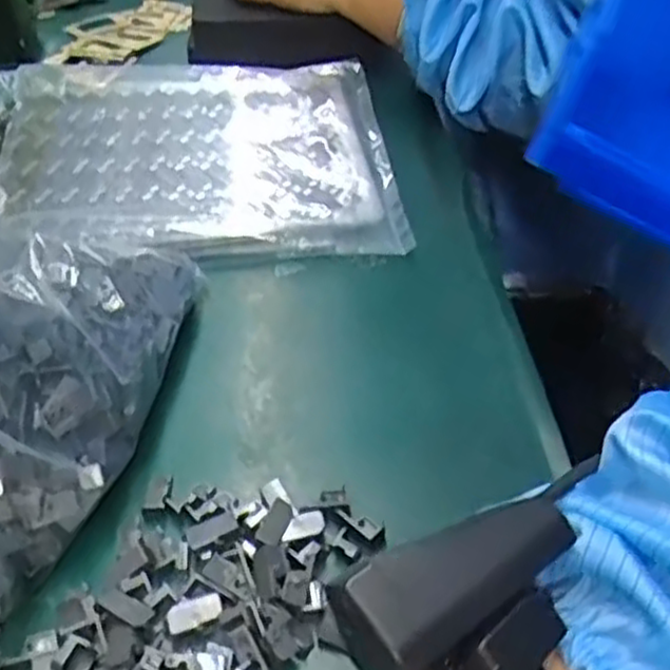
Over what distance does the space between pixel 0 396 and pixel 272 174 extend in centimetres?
22.3

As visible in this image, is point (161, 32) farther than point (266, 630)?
Yes

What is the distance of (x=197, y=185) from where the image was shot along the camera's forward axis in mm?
484

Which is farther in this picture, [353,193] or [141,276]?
[353,193]

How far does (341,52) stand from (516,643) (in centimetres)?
46.1

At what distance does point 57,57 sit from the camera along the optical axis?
0.63 metres

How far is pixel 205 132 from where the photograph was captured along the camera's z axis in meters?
0.53

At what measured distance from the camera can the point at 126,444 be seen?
0.34 metres

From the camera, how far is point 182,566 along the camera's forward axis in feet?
1.02

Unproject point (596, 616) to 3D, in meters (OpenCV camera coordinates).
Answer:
(0.075, 0.081, 0.231)

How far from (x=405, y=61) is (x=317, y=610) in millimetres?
382

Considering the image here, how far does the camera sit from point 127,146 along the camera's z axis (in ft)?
1.69

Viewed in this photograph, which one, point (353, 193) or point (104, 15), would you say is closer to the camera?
point (353, 193)

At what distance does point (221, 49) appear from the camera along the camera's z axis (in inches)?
23.42

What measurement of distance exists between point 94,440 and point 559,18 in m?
0.33

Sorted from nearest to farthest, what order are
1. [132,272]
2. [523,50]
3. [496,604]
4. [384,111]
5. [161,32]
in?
1. [496,604]
2. [132,272]
3. [523,50]
4. [384,111]
5. [161,32]

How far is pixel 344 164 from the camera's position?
0.49 metres

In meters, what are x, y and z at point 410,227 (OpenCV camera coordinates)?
(0.043, -0.061, 0.450)

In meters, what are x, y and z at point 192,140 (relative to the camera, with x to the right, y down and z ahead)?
(-0.094, -0.128, 0.520)

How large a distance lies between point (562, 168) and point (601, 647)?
18.1 centimetres

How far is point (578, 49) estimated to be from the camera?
1.410 feet

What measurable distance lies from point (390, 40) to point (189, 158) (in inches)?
6.69

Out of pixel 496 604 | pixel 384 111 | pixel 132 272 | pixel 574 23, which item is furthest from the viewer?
pixel 384 111
